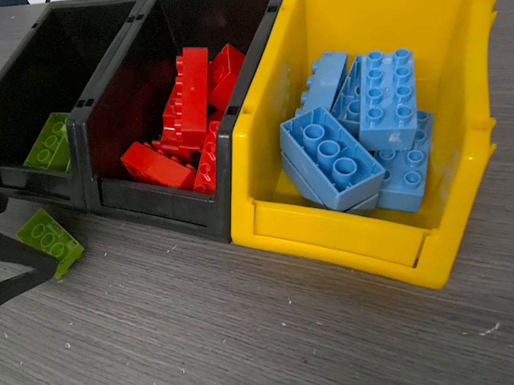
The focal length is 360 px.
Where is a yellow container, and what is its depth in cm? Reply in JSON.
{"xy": [424, 10], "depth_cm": 22.9}
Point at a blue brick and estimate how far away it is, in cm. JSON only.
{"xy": [338, 169], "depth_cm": 21.5}
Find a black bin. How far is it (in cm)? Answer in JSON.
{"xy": [208, 17], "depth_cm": 29.5}
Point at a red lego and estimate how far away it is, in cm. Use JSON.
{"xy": [151, 167], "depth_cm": 27.4}
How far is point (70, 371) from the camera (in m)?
0.259
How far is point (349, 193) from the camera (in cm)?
20.3
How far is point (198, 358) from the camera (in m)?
0.237
